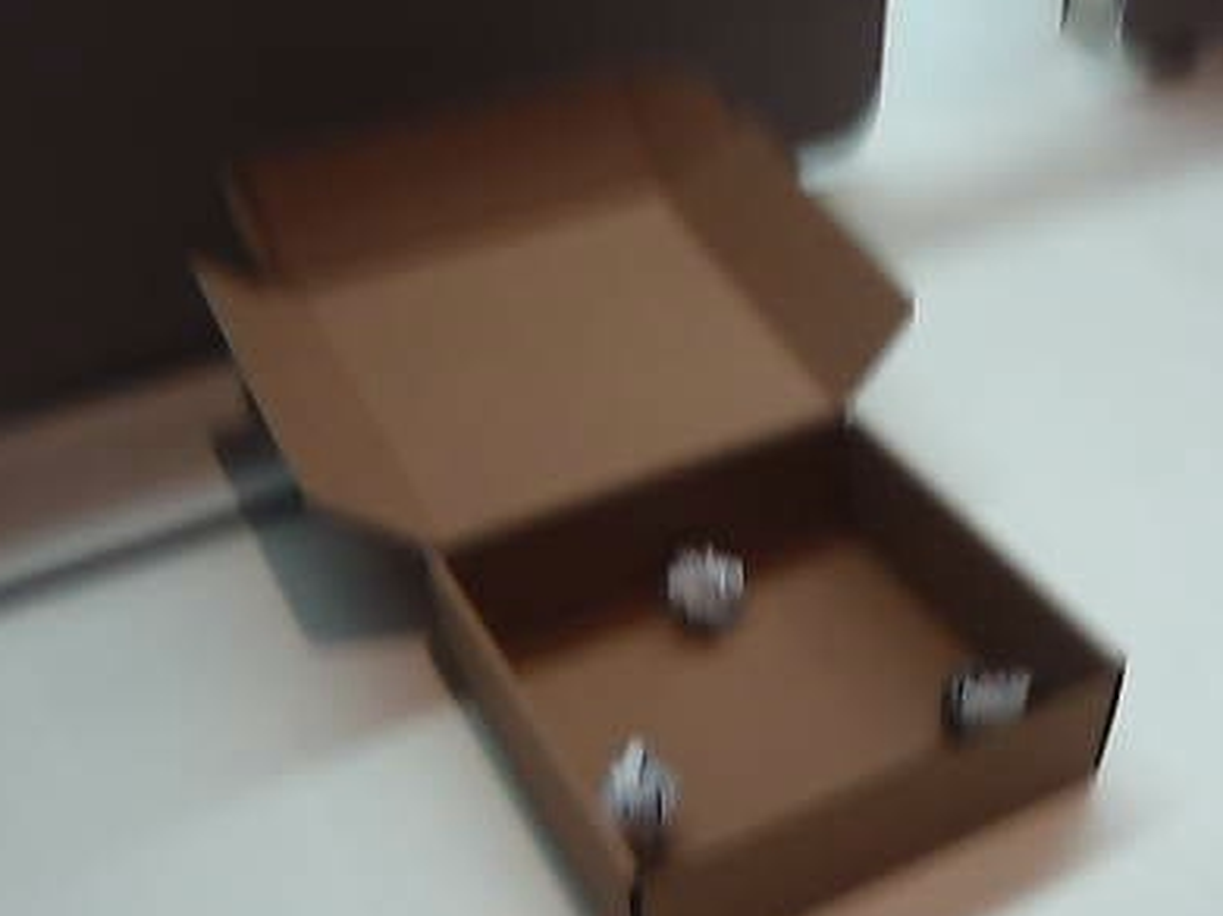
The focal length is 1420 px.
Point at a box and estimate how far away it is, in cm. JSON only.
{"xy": [553, 340], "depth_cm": 65.8}
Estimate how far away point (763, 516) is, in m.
0.65
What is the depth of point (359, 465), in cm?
58.2
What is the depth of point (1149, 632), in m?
0.62
